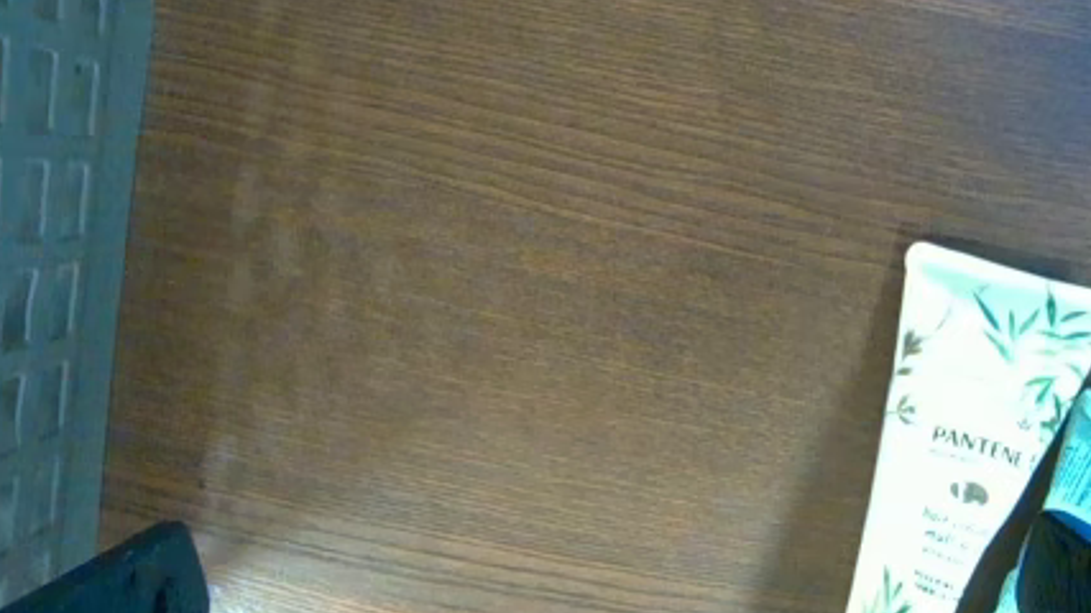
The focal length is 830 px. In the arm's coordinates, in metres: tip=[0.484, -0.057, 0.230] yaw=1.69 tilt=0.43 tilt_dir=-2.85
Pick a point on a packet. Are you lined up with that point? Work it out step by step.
Packet: pixel (1005, 330)
Spot straight below the gripper: (663, 338)
Error right in the image ≈ 0.123 m
Error up in the image ≈ 0.007 m
Image right, in the arm's axes = (cos(yaw), sin(yaw)) = (cos(1.69), sin(1.69)) = (-0.119, 0.993)
Image up, in the arm's axes = (-sin(yaw), cos(yaw)) = (-0.993, -0.119)
Move = error right × image right + error up × image up = 0.123 × (-0.119, 0.993) + 0.007 × (-0.993, -0.119) = (-0.022, 0.121) m
New position = tip + move = (0.484, -0.057) + (-0.022, 0.121) = (0.462, 0.064) m
Length of the move = √((-0.022)² + 0.121²) = 0.123 m
Lined up (within 0.02 m)? 0.123 ≥ 0.02, so no
